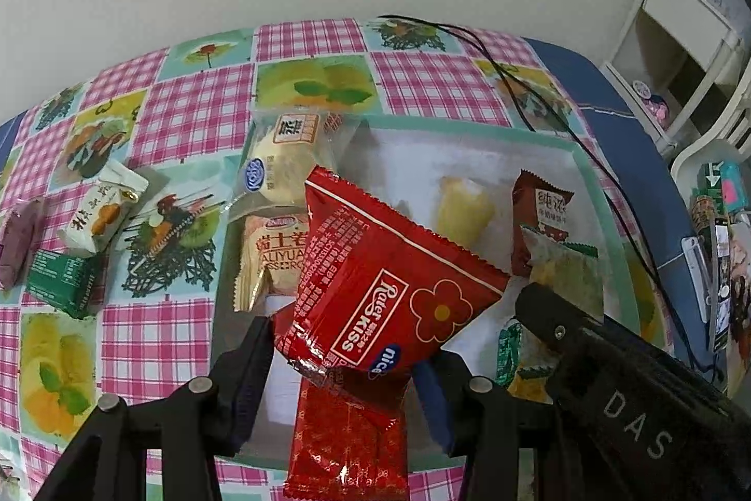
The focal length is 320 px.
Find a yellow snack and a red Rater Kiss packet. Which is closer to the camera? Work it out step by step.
Yellow snack: at (466, 208), depth ≈ 18.6 cm
Red Rater Kiss packet: at (385, 290), depth ≈ 8.8 cm
Compare the depths: 8.8 < 18.6
Closer to the camera: red Rater Kiss packet
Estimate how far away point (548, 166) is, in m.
0.241
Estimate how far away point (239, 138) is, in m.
0.253
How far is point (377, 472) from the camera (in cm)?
12.3
